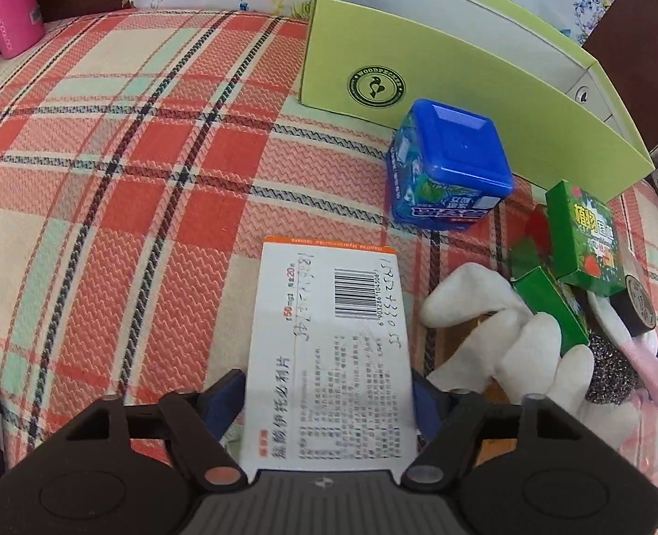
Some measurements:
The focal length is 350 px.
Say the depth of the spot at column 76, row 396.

129 millimeters, roughly.

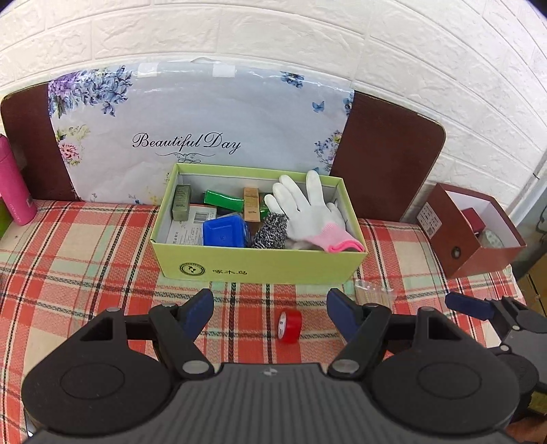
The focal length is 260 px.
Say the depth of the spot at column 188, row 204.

362 millimeters, roughly.

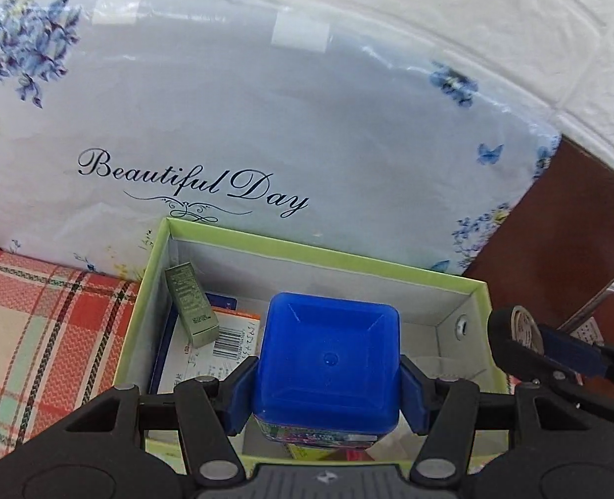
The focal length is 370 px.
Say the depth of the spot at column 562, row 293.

330 millimeters, roughly.

